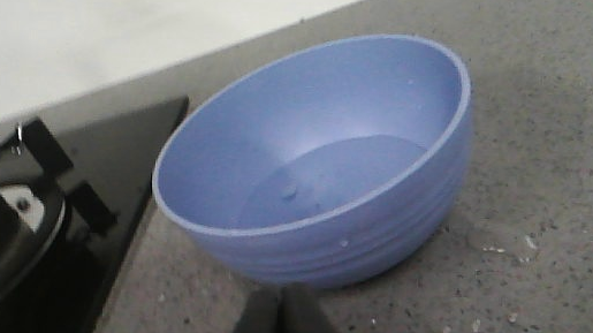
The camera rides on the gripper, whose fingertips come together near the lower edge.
- Is the gripper to the left of the light blue bowl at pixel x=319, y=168 in the image? (Y/N)
- Y
- 40 centimetres forward along the gripper axis — would that still leave it short of the light blue bowl? (Y/N)
- N
